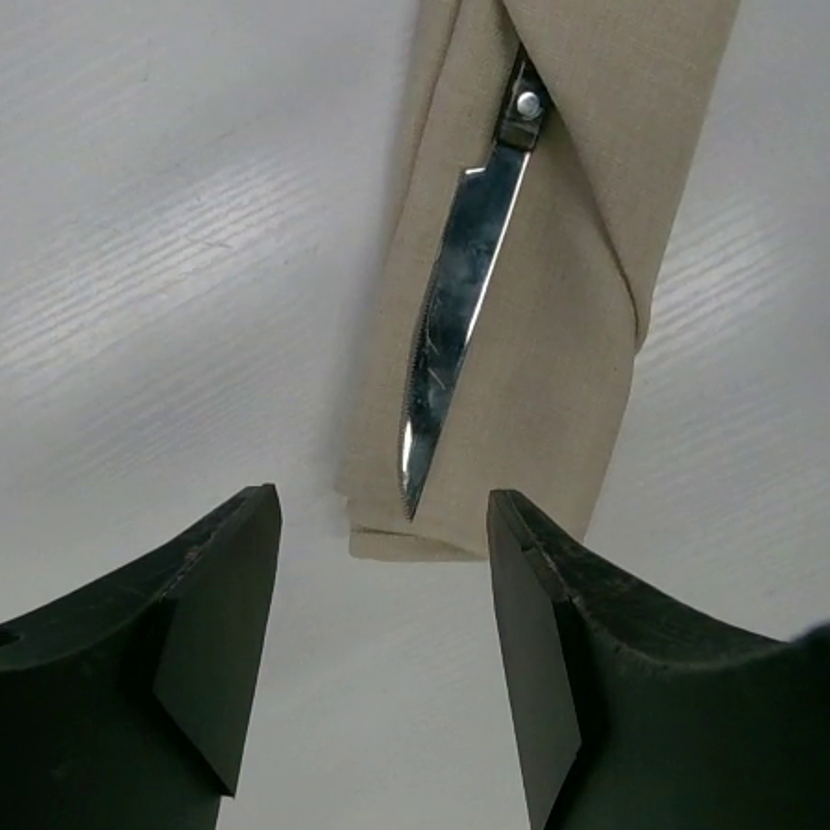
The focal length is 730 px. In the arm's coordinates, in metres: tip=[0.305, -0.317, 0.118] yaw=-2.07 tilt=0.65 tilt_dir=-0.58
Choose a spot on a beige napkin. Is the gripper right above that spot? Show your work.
Beige napkin: at (623, 43)
Spot straight below the gripper: (376, 410)
Error right in the picture ≈ 0.070 m
Error up in the picture ≈ 0.105 m
Picture right, in the arm's axes = (cos(yaw), sin(yaw)) = (cos(-2.07), sin(-2.07)) = (-0.479, -0.878)
Picture up, in the arm's axes = (-sin(yaw), cos(yaw)) = (0.878, -0.479)
Move = error right × picture right + error up × picture up = 0.070 × (-0.479, -0.878) + 0.105 × (0.878, -0.479) = (0.059, -0.112) m
Goal = tip + move = (0.305, -0.317) + (0.059, -0.112) = (0.364, -0.429) m
Length of the move = √(0.059² + (-0.112)²) = 0.127 m
Lined up (within 0.02 m)? 0.127 ≥ 0.02, so no
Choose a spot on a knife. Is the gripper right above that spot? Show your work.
Knife: at (488, 189)
Spot straight below the gripper: (376, 410)
Error right in the picture ≈ 0.035 m
Error up in the picture ≈ 0.067 m
Picture right, in the arm's axes = (cos(yaw), sin(yaw)) = (cos(-2.07), sin(-2.07)) = (-0.479, -0.878)
Picture up, in the arm's axes = (-sin(yaw), cos(yaw)) = (0.878, -0.479)
Move = error right × picture right + error up × picture up = 0.035 × (-0.479, -0.878) + 0.067 × (0.878, -0.479) = (0.042, -0.063) m
Goal = tip + move = (0.305, -0.317) + (0.042, -0.063) = (0.347, -0.380) m
Length of the move = √(0.042² + (-0.063)²) = 0.076 m
Lined up (within 0.02 m)? 0.076 ≥ 0.02, so no
